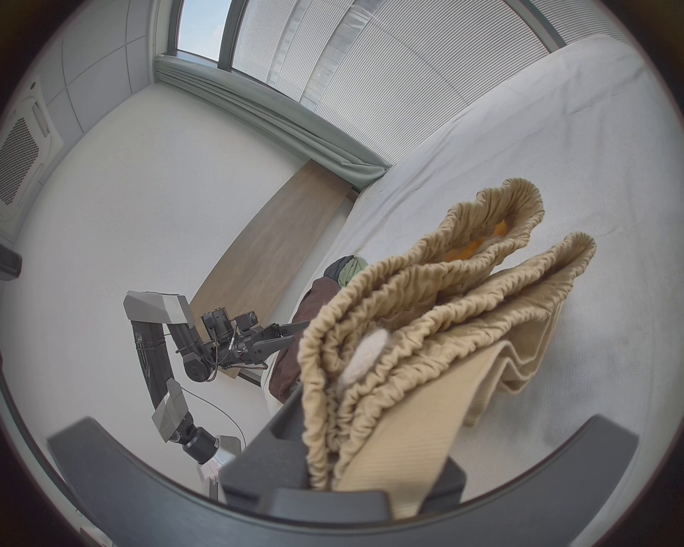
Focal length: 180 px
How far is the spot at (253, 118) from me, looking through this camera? 1.014 m
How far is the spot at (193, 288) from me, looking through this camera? 0.798 m
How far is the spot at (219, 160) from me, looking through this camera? 0.988 m
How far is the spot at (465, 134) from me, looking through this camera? 0.462 m
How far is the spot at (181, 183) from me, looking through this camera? 0.848 m
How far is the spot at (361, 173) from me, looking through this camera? 1.160 m
